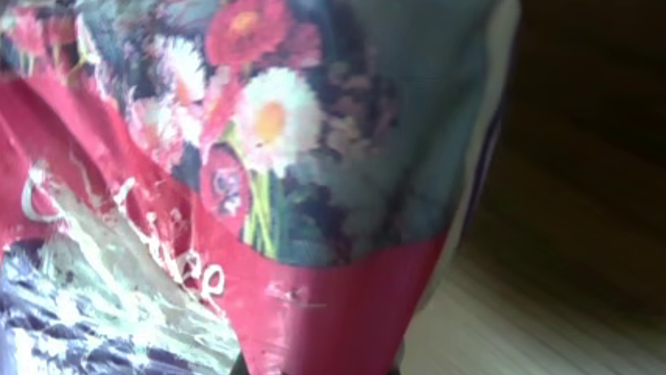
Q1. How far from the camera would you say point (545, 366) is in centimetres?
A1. 14.3 centimeters

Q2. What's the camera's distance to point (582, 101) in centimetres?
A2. 12.7 centimeters

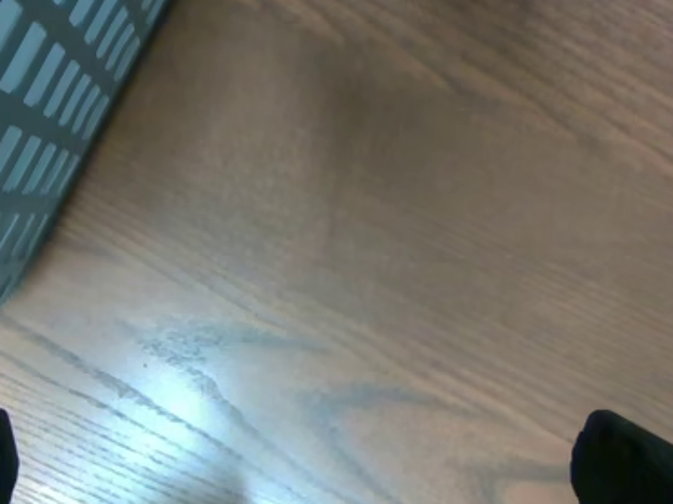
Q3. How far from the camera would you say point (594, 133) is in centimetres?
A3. 39.0 centimeters

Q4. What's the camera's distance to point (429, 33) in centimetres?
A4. 38.1 centimeters

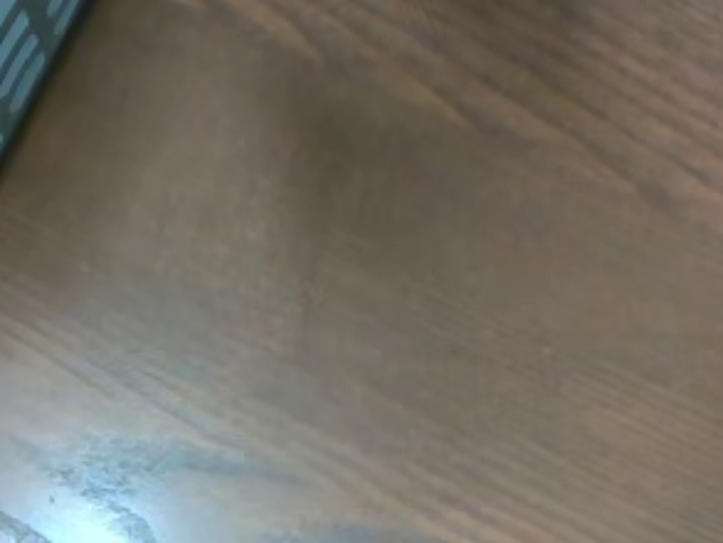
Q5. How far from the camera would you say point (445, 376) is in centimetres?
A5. 38.1 centimeters

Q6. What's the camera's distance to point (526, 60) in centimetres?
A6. 40.2 centimeters

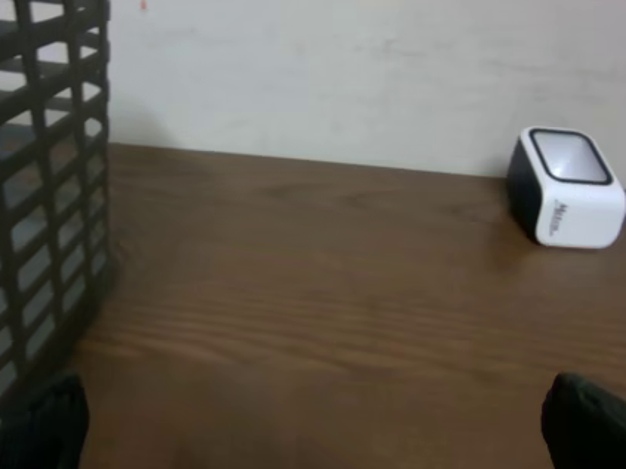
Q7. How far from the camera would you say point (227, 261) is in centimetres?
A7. 42.3 centimeters

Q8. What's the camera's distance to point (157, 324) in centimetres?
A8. 35.0 centimeters

